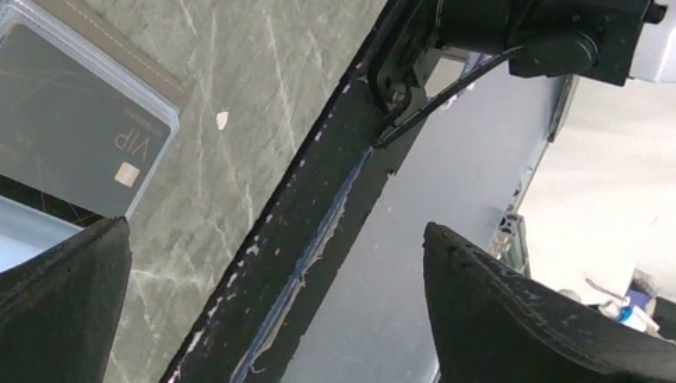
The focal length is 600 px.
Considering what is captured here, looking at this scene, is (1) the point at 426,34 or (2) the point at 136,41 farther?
(1) the point at 426,34

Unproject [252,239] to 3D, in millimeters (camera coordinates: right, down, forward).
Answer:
(-52, 29, 364)

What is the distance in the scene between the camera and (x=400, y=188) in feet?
1.700

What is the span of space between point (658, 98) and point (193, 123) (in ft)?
3.769

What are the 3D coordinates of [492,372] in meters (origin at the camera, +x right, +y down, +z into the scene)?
(0.024, 0.029, 0.099)

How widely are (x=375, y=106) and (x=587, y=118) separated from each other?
1.061 m

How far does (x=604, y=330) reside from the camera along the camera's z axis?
86mm

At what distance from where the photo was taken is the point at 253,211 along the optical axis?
1.159ft

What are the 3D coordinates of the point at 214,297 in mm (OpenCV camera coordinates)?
(-73, 62, 353)

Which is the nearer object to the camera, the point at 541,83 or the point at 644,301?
the point at 541,83

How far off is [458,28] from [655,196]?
1.385 m

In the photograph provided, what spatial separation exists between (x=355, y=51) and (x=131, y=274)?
20.0 centimetres

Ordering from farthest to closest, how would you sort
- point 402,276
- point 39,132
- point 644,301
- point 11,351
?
point 644,301, point 402,276, point 39,132, point 11,351

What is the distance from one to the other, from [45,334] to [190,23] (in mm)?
195

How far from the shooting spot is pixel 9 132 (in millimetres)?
197

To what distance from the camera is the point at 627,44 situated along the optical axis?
367mm

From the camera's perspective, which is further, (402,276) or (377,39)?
(402,276)

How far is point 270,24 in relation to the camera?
31.1 cm

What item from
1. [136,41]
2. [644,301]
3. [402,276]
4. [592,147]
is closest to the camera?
[136,41]

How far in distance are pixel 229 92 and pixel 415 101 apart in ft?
0.654

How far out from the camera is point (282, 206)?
1.235ft

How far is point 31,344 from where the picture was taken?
0.306ft

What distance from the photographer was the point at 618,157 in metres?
1.483
